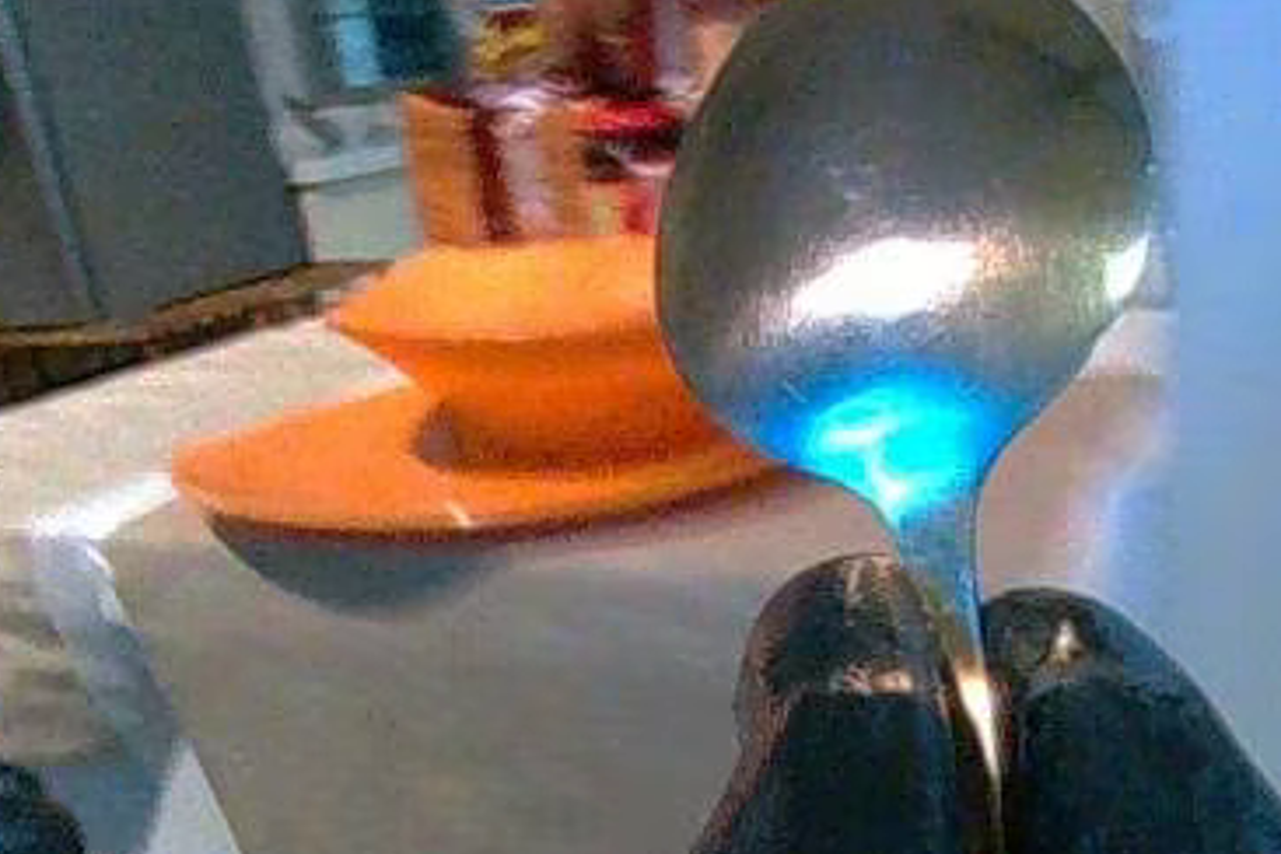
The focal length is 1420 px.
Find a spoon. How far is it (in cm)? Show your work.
Pixel: (908, 201)
Opposite edges: (659, 268), (1063, 384)
Size in the image = sqrt((1063 - 659)**2 + (384 - 268)**2) = 420 px
Real size ~ 3.6 cm
Depth = focal length * real size / size in the image = 1420 * 3.6 / 420 = 12.2 cm
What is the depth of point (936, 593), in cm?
11.0
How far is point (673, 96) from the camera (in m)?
0.606
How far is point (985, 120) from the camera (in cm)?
11.6
